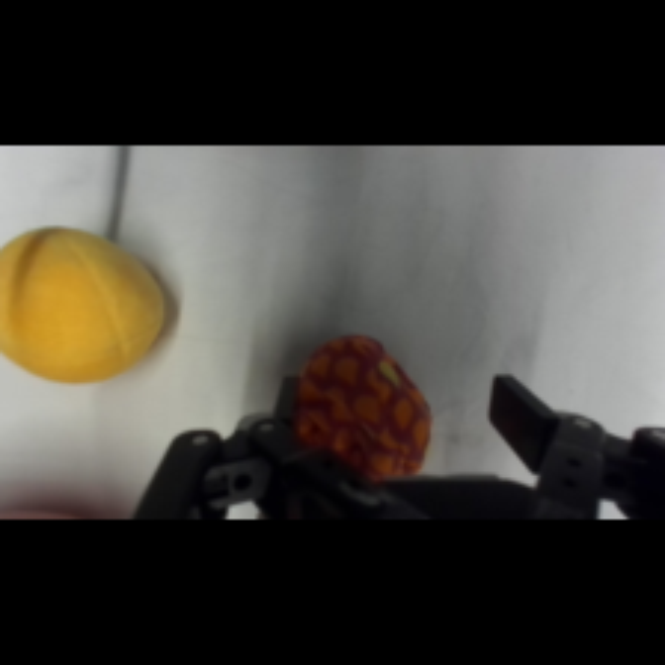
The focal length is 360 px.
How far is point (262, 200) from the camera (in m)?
0.190
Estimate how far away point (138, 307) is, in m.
0.152
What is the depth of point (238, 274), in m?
0.191
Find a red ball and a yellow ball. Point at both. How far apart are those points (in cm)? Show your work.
Red ball: pixel (360, 408), depth ≈ 14.8 cm
Yellow ball: pixel (78, 304), depth ≈ 13.6 cm
Gap across the image ≈ 11.5 cm
Depth gap = 14.8 - 13.6 = 1.2 cm
Distance = sqrt(gap across the image^2 + depth gap^2) = sqrt(11.5^2 + 1.2^2) = 11.6 cm
